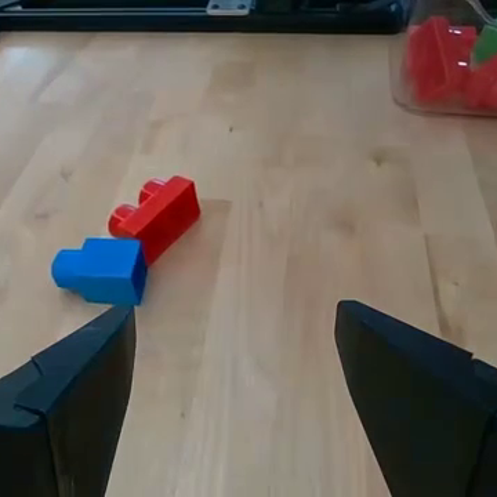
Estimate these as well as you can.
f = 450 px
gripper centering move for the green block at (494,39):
227 mm to the right, then 95 mm up
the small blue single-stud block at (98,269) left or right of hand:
left
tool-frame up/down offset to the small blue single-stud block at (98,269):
50 mm down
